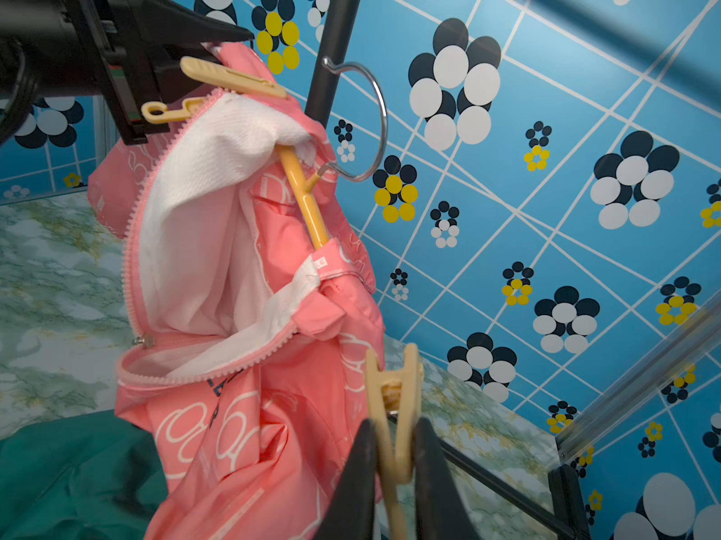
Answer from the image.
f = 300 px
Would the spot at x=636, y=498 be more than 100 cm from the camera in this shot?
Nope.
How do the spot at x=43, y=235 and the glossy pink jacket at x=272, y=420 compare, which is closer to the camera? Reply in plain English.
Between the spot at x=43, y=235 and the glossy pink jacket at x=272, y=420, the one that comes first in depth is the glossy pink jacket at x=272, y=420.
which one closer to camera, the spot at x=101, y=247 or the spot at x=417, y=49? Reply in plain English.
Measured from the camera, the closer of the spot at x=101, y=247 and the spot at x=417, y=49 is the spot at x=417, y=49.
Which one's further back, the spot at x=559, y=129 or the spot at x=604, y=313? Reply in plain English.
Comparing the spot at x=559, y=129 with the spot at x=604, y=313, the object at greater depth is the spot at x=604, y=313.
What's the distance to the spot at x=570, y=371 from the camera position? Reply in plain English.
The spot at x=570, y=371 lies at roughly 58.9 cm from the camera.
